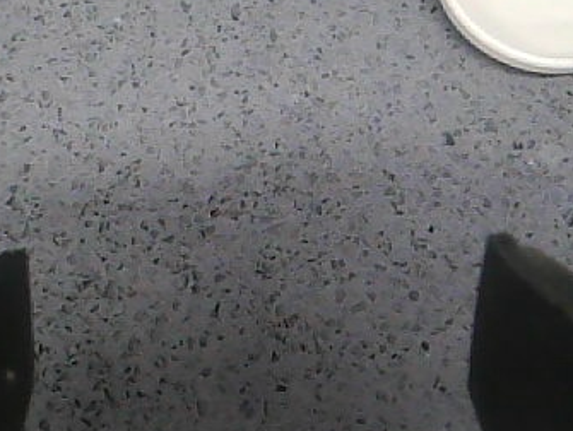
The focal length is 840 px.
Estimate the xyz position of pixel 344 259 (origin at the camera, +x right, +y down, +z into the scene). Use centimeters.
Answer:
(1.6, 1.2, 23.9)

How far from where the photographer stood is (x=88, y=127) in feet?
0.79

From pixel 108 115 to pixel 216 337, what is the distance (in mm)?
71

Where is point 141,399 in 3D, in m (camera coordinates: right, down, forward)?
(-0.038, 0.047, 0.226)

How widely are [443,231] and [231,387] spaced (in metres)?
0.07

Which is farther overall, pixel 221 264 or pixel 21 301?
pixel 221 264

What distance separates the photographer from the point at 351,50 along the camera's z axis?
255 mm

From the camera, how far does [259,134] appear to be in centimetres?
24.6

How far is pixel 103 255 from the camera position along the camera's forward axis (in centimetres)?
23.3

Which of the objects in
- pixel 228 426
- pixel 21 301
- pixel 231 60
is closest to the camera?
pixel 21 301

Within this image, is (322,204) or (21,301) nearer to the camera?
(21,301)

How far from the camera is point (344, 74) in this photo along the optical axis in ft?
0.83

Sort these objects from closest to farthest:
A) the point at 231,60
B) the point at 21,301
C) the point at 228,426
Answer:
1. the point at 21,301
2. the point at 228,426
3. the point at 231,60

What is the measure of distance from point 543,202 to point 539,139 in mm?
19

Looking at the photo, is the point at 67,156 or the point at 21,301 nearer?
the point at 21,301

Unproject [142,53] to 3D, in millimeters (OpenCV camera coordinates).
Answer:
(-43, -49, 248)

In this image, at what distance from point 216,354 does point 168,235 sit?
0.04 metres

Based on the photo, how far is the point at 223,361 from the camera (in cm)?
23.0

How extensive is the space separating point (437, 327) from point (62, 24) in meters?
0.14

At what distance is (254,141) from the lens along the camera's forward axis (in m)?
0.24

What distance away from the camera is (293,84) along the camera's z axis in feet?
0.82

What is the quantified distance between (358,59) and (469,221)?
0.06m

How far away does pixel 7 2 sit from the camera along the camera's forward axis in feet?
0.81
